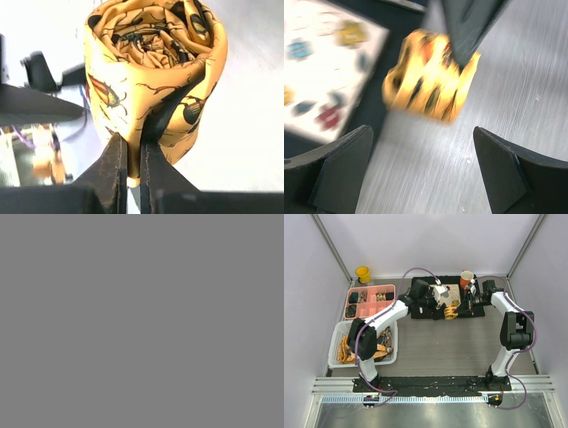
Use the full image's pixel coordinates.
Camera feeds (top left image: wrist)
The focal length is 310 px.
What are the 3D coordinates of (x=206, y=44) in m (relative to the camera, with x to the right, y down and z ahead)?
(0.027, -0.025, 0.126)

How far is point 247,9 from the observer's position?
268 millimetres

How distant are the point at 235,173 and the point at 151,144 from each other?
220 millimetres

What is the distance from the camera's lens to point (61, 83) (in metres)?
0.650

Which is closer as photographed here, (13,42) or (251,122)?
(251,122)

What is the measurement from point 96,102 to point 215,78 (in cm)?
5.3

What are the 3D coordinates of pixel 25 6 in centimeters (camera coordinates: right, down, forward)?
(-31.6, -27.2, 83.6)

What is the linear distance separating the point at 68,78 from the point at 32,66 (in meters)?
0.081

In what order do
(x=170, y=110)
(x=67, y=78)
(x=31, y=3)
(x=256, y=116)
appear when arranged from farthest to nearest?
(x=31, y=3)
(x=67, y=78)
(x=256, y=116)
(x=170, y=110)

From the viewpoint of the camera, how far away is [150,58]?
12.4cm

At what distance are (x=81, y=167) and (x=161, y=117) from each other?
2.551 feet

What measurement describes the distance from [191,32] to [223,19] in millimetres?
184

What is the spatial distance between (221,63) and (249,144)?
0.633 feet

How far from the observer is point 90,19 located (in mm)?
126

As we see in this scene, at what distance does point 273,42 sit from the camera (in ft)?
0.818

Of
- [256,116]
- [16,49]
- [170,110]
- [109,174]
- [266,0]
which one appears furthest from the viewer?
[16,49]

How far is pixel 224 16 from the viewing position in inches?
11.58

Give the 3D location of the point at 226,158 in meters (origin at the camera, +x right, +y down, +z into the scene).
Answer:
(0.089, 0.053, 0.325)

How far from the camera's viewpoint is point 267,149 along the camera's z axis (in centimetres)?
27.3

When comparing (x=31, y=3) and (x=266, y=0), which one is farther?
(x=31, y=3)

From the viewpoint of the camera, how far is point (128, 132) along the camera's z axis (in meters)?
0.124

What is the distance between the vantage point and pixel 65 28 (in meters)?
0.678

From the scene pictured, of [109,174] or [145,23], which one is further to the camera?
[145,23]
